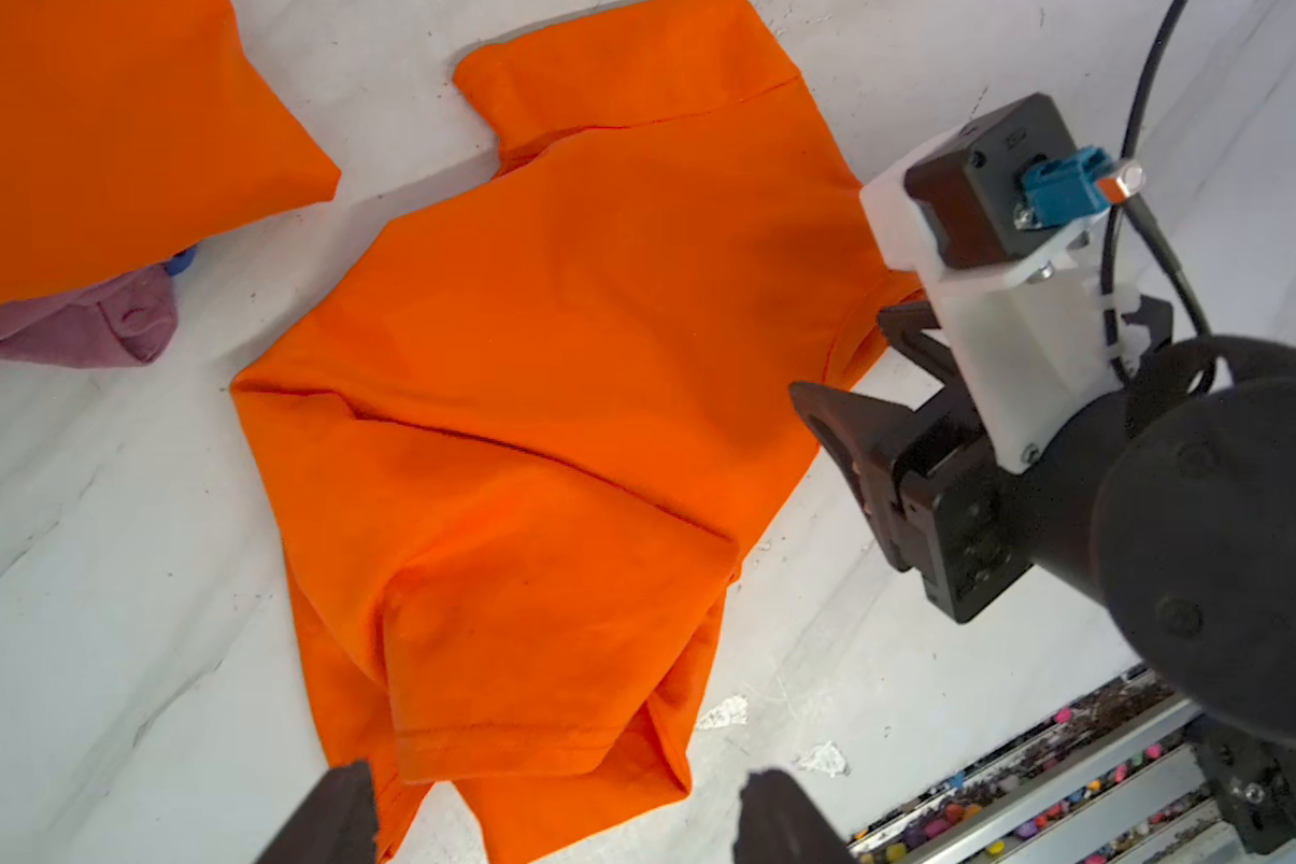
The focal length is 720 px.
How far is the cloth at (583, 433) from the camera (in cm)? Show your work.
Physical size ≈ 24.8 cm
Edges: (313, 312), (770, 518)
Size in the image = √((770 − 313)² + (518 − 312)²) = 501 px
Distance = focal length × physical size ÷ size in the image = 720 × 24.8 ÷ 501 = 35.6 cm
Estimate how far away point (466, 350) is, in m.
0.35
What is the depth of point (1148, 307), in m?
0.23
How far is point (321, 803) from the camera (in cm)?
8.5
